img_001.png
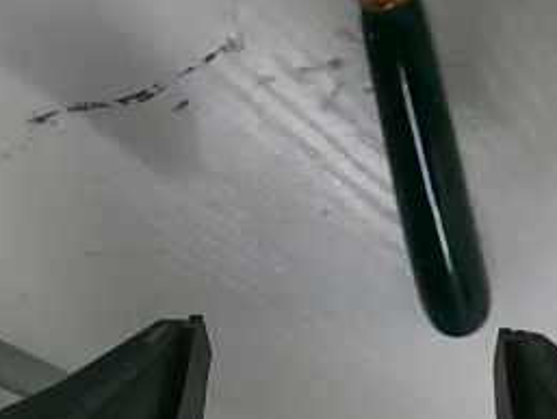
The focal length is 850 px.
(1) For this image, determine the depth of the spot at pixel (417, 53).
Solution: approx. 0.145m
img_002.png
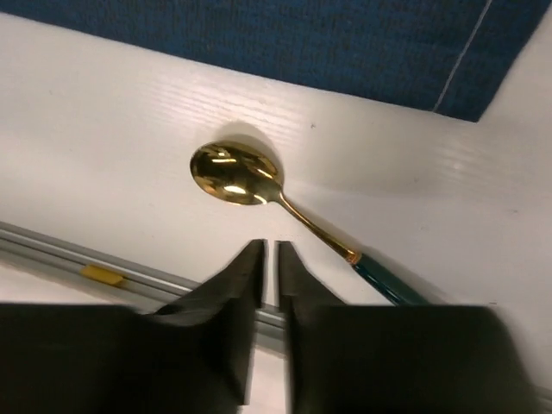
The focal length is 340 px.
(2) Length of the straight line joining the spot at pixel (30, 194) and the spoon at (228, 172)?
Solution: approx. 0.164m
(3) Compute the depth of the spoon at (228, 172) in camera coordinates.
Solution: approx. 0.167m
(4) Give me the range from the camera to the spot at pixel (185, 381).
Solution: approx. 0.053m
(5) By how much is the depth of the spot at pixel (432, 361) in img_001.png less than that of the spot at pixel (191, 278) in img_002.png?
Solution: 0.038m
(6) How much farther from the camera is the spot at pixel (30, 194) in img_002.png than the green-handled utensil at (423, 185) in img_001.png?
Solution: 0.073m
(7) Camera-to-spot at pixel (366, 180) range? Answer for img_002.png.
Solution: approx. 0.163m
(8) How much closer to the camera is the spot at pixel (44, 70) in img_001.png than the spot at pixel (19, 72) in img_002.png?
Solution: 0.027m
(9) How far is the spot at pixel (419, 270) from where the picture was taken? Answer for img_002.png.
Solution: approx. 0.186m
